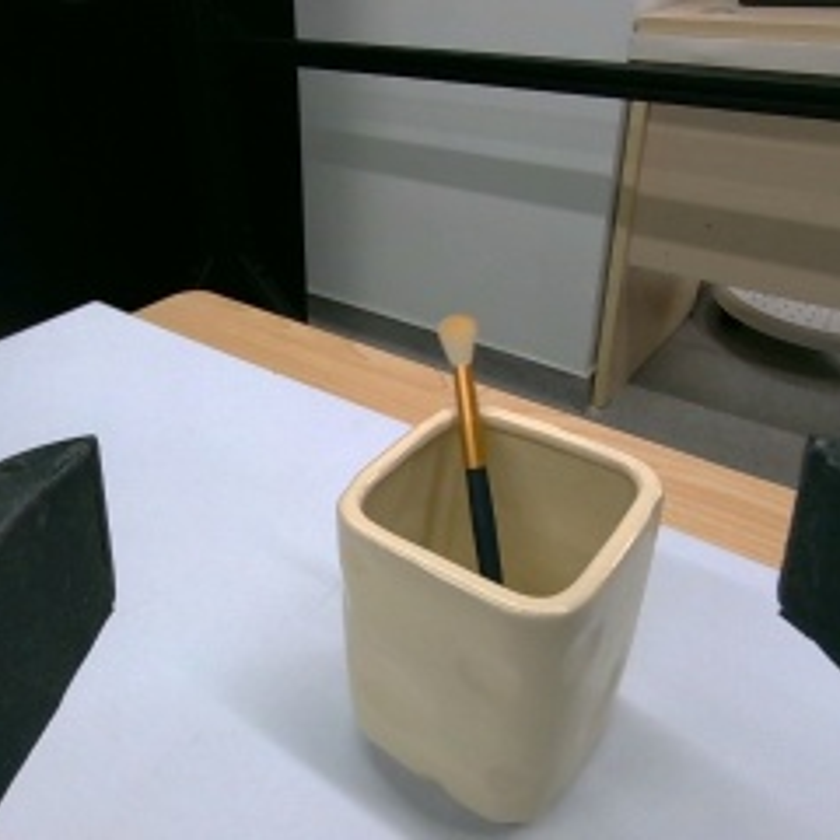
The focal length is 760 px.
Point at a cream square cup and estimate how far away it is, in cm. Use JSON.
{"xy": [488, 659], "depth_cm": 20.2}
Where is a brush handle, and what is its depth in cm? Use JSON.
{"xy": [481, 505], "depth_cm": 25.0}
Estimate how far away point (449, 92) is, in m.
1.47
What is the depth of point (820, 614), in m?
0.09
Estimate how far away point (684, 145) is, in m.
1.27
